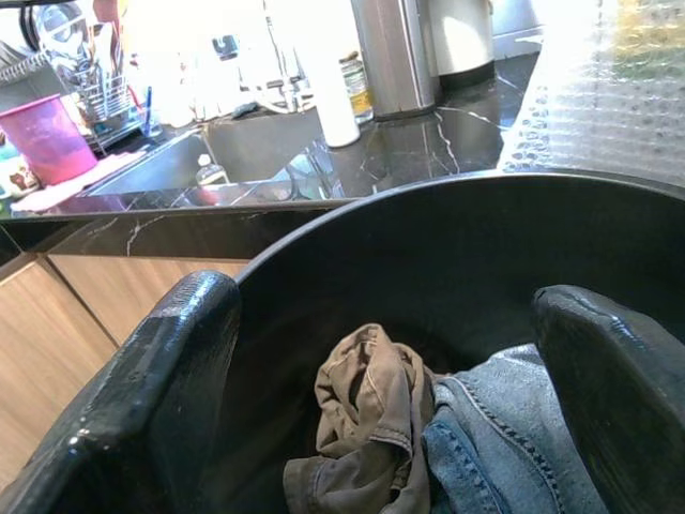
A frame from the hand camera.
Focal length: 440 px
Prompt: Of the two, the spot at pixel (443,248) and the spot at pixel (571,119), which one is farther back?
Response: the spot at pixel (443,248)

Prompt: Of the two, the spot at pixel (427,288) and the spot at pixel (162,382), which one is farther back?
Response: the spot at pixel (427,288)

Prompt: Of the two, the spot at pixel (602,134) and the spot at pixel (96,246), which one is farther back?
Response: the spot at pixel (96,246)

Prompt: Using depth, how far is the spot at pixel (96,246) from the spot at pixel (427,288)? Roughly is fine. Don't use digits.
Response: thirty-one inches

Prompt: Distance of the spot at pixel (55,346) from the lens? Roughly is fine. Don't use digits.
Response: thirty-seven inches

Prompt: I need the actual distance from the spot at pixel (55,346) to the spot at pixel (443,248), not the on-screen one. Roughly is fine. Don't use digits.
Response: thirty-nine inches

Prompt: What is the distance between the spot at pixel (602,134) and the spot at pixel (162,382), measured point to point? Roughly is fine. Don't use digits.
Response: eleven inches

